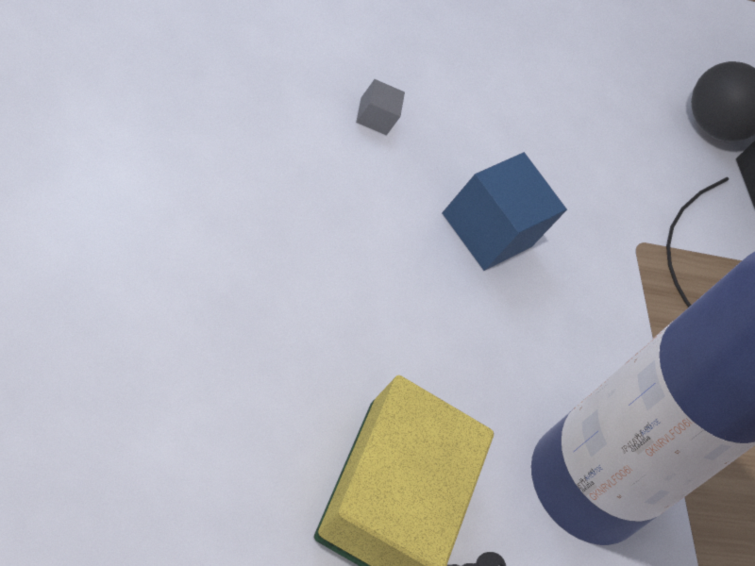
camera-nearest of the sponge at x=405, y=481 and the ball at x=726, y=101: sponge
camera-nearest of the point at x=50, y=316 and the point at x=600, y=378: point at x=50, y=316
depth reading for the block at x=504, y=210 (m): 1.18
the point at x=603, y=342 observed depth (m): 1.22
